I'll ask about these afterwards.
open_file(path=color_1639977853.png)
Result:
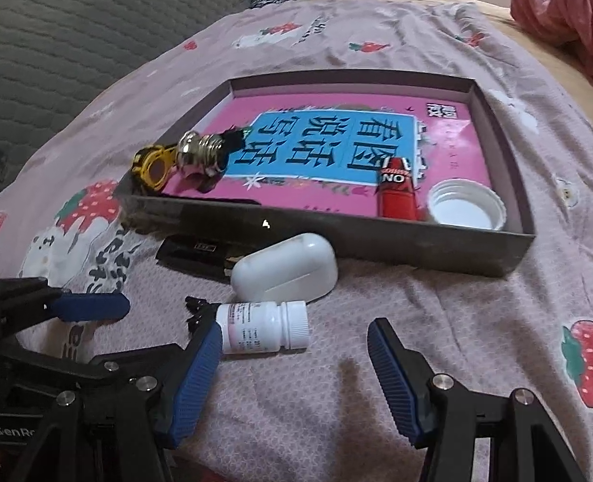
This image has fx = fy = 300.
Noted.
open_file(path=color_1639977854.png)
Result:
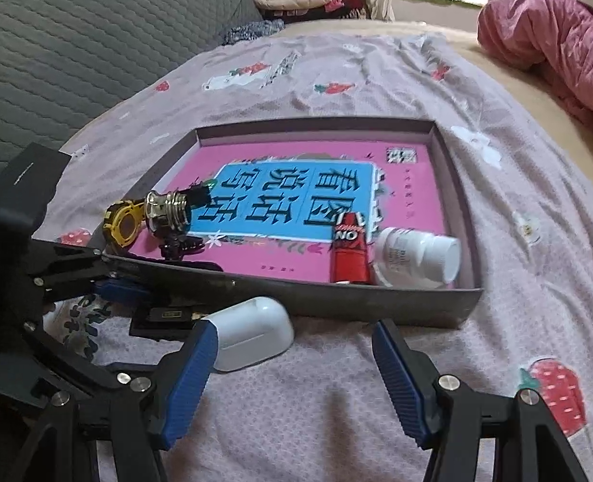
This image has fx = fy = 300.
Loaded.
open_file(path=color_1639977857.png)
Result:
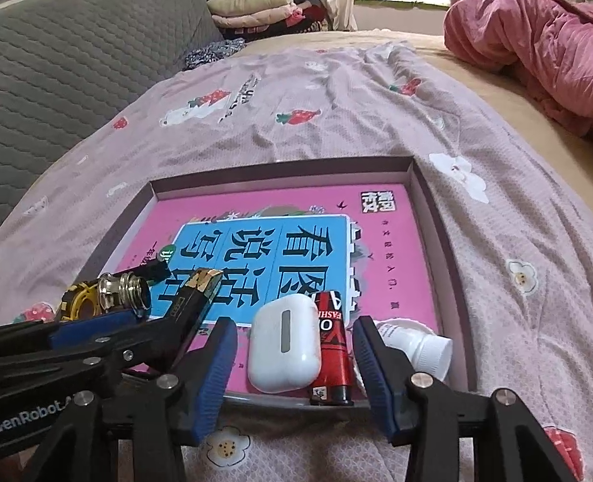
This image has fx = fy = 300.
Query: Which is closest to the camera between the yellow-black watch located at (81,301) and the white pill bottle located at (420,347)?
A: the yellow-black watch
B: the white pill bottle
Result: B
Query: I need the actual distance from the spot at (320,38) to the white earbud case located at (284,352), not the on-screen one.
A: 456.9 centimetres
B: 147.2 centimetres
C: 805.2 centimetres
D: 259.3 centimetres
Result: B
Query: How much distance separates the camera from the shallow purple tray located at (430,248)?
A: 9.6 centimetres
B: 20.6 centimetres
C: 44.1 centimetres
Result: B
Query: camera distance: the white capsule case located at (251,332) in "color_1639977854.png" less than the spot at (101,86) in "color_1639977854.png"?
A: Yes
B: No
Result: A
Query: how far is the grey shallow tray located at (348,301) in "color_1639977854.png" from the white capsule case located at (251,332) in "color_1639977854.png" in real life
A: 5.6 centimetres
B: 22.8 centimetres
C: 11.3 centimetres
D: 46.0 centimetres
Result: A
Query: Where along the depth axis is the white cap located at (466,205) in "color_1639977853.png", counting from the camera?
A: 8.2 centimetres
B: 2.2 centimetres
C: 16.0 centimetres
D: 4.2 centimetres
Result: C
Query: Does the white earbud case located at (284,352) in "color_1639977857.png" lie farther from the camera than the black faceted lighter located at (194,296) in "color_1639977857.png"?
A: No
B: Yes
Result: A
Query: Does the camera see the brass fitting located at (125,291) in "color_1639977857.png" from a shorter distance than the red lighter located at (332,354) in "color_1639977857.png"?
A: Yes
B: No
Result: B
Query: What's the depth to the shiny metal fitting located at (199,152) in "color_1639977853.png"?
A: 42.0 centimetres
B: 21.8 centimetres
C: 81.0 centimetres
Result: B
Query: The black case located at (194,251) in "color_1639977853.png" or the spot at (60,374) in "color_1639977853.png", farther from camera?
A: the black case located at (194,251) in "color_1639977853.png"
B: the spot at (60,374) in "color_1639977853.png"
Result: A
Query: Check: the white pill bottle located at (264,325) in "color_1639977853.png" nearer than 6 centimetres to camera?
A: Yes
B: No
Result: B
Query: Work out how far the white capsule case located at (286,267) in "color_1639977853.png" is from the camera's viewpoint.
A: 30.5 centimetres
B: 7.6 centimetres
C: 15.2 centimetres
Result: C
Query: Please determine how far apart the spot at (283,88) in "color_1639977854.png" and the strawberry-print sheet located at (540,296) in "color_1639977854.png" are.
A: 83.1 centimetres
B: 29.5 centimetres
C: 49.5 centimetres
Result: C
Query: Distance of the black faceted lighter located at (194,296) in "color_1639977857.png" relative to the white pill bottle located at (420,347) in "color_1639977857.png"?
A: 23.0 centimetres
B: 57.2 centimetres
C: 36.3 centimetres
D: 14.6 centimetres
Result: D
